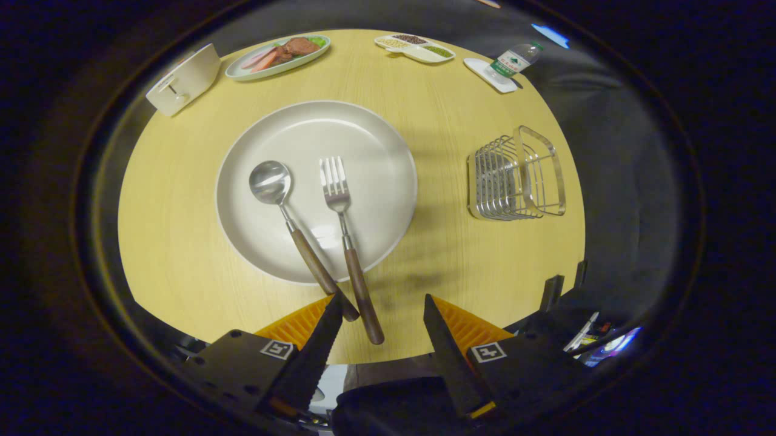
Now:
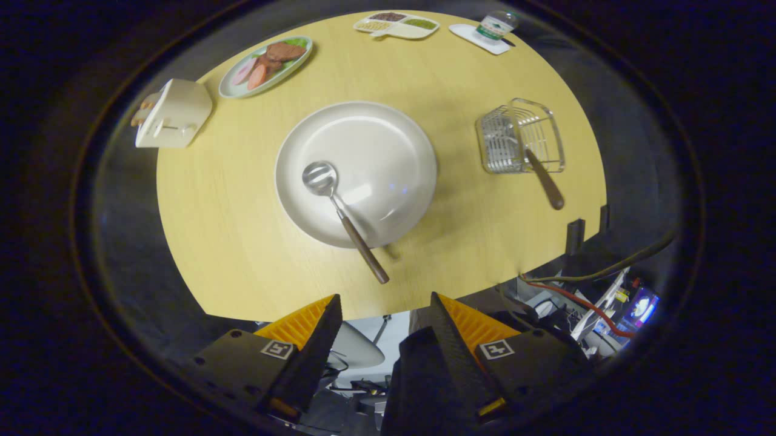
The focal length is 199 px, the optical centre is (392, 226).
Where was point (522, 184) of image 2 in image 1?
[507, 234]
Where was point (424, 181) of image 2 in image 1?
[399, 208]
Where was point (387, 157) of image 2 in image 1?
[358, 172]
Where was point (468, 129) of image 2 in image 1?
[458, 163]
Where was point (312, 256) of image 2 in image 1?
[238, 278]
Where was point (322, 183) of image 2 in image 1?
[270, 188]
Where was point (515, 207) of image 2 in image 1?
[496, 257]
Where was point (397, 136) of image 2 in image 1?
[377, 151]
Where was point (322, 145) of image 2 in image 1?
[287, 143]
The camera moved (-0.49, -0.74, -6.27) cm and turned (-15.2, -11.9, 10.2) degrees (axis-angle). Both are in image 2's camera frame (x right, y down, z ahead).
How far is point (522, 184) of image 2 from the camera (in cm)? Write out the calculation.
Match in image 1: (507, 234)
Lens distortion: too large to triangulate
Estimated depth ≈ 26.5 cm
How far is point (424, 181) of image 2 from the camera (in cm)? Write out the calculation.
Match in image 1: (399, 208)
Lens distortion: too large to triangulate
Estimated depth ≈ 23.9 cm
